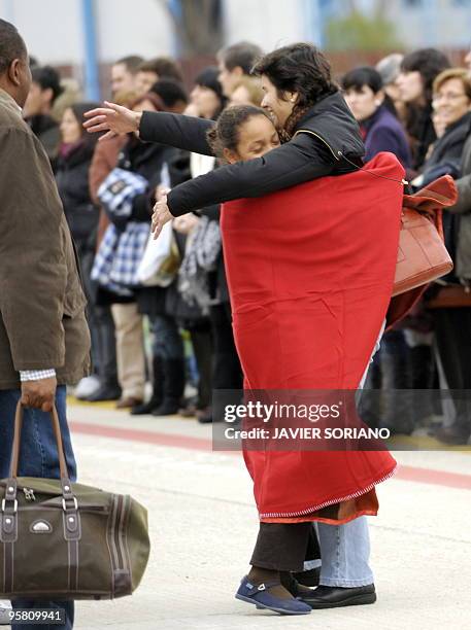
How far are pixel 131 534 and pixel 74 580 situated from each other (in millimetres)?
224

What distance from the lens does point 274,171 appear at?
5.29 m

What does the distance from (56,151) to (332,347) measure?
7.34 metres

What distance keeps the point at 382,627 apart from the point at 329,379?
2.78ft

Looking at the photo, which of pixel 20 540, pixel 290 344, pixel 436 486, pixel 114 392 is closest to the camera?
pixel 20 540

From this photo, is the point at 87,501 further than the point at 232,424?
No

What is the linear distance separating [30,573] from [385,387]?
565 cm

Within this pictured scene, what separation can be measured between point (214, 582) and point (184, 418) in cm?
492

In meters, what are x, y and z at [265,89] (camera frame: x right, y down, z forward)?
(0.10, -0.79, 5.57)

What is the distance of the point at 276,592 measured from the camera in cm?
545

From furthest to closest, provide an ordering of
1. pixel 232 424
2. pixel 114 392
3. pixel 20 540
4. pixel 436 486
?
pixel 114 392 > pixel 232 424 > pixel 436 486 > pixel 20 540

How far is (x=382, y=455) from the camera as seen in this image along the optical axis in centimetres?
545

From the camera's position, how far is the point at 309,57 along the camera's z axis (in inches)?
217

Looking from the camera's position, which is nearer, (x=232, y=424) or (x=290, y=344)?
(x=290, y=344)

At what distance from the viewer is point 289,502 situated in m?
5.36

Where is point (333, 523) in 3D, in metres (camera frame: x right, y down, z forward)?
(0.33, 0.71, 5.38)

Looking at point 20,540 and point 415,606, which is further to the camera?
point 415,606

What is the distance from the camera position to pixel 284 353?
5.42m

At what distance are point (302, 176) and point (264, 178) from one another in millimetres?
139

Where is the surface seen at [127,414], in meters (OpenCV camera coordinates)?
(-0.77, 0.71, 11.35)

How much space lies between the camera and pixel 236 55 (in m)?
10.7

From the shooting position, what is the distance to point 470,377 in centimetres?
942

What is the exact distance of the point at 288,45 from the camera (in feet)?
18.2
